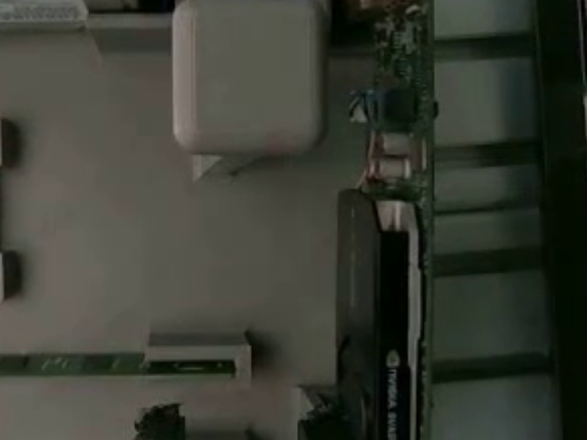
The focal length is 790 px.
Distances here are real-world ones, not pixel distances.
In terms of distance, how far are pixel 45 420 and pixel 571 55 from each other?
22.8cm

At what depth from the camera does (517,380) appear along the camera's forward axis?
0.307 m

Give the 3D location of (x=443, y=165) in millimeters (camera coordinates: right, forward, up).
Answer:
(55, 301, 20)

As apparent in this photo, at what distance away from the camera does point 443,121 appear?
30.1 cm

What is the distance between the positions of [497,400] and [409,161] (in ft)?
0.413

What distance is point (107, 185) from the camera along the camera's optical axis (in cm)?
27.9

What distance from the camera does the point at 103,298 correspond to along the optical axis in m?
0.280

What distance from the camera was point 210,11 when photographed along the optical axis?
0.477 feet

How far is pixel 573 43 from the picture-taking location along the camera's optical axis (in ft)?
0.946

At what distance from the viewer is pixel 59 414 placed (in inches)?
10.99

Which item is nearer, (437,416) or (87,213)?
(87,213)

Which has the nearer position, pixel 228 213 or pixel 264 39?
pixel 264 39

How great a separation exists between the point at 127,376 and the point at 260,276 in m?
0.061

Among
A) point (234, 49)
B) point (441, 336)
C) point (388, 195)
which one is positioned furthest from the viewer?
point (441, 336)

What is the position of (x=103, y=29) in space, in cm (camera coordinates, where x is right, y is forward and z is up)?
(-6.0, 24.4, 6.0)

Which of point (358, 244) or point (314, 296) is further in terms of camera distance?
point (314, 296)

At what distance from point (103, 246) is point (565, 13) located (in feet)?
0.598

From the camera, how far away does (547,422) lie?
12.12 inches

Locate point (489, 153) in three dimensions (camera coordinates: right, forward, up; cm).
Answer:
(7.2, 30.3, 2.5)

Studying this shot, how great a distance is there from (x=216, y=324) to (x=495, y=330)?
10.4 cm

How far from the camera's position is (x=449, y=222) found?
0.303 m

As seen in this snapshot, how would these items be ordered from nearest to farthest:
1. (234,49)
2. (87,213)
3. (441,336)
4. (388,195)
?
(234,49) → (388,195) → (87,213) → (441,336)
